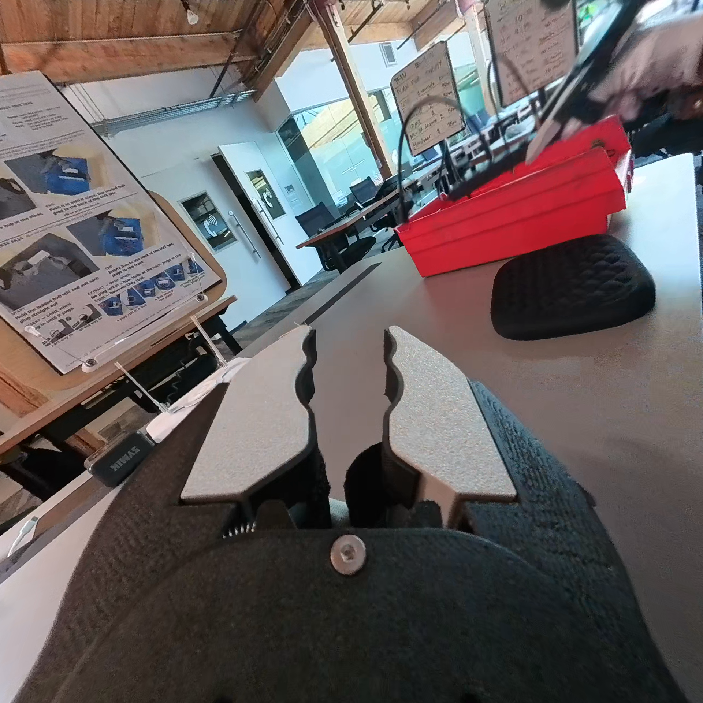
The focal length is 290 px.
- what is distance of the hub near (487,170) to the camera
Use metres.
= 0.457
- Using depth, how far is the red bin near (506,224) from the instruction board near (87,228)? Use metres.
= 0.651
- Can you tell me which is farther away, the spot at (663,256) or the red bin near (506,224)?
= red bin near (506,224)
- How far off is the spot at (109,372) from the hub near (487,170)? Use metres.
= 1.877
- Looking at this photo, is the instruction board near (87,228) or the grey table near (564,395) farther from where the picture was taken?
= instruction board
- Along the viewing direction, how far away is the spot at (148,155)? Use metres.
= 4.000
